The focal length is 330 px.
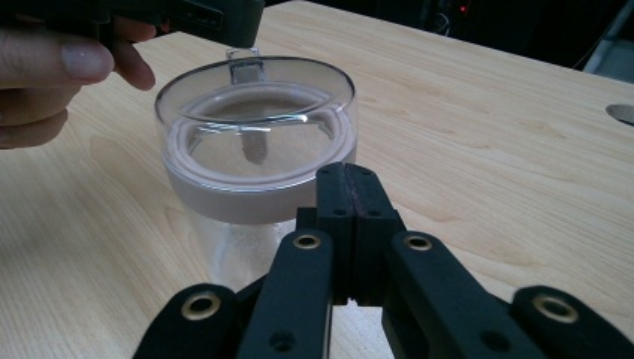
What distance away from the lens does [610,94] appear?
0.348 m

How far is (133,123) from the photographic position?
0.303 m

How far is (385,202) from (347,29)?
482 mm

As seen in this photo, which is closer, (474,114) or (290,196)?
(290,196)

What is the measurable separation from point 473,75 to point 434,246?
0.374m

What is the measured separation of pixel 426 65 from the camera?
0.402m

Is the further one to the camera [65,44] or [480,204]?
[480,204]

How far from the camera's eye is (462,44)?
45.7 cm

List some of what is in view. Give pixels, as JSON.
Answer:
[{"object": "jar", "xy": [257, 142]}]

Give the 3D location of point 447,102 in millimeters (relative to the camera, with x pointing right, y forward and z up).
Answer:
(135, 334, 79)

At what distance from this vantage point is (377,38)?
0.472m

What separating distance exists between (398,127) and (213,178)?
8.77 inches

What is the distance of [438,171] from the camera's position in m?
0.254

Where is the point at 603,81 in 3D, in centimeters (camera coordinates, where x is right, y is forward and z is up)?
(33.1, 37.2, 11.3)

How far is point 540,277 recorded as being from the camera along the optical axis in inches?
7.30

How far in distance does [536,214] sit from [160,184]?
0.267 metres

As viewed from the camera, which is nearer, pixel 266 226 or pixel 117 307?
pixel 266 226

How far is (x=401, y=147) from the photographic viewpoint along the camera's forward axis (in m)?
0.277
